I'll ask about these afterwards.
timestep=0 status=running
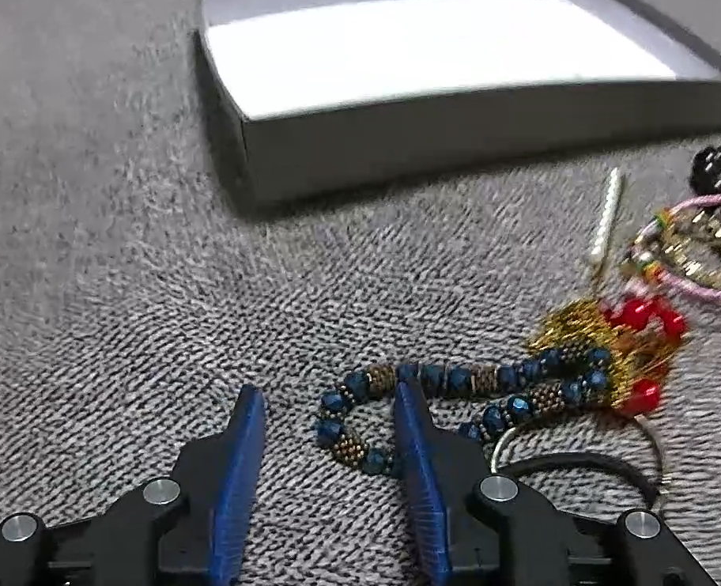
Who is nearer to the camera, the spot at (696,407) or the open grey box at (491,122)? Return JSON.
{"answer": "spot at (696,407)"}
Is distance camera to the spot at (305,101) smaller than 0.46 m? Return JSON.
{"answer": true}
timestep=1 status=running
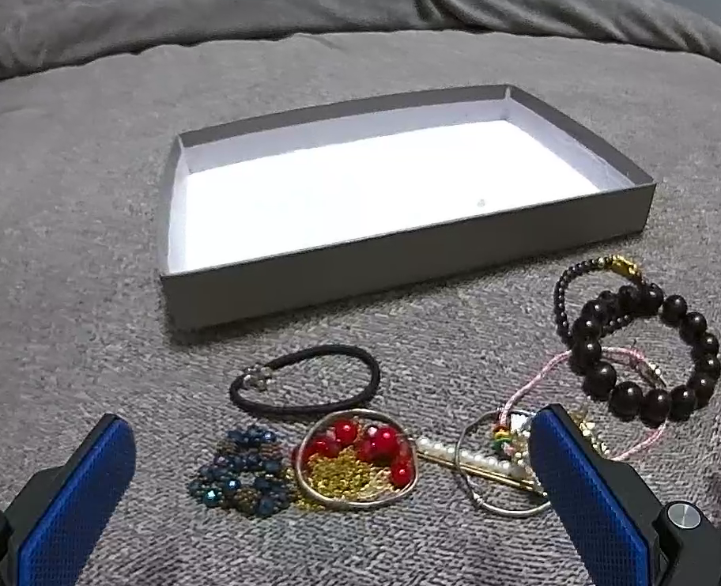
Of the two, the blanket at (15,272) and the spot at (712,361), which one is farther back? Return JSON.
{"answer": "blanket at (15,272)"}
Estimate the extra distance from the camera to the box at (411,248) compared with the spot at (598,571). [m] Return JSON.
{"answer_m": 0.159}
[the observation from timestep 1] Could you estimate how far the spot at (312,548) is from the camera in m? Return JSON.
{"answer_m": 0.146}
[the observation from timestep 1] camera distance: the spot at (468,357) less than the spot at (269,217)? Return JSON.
{"answer": true}
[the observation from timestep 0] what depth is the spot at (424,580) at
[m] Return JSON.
{"answer_m": 0.090}
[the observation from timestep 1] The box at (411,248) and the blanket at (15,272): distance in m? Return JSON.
{"answer_m": 0.259}
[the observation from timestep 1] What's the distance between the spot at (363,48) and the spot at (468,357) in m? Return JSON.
{"answer_m": 0.535}
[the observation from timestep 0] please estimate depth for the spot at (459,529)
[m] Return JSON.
{"answer_m": 0.071}
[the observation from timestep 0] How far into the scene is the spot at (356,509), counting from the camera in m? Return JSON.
{"answer_m": 0.099}
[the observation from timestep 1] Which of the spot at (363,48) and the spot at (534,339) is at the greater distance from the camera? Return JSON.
{"answer": "spot at (363,48)"}
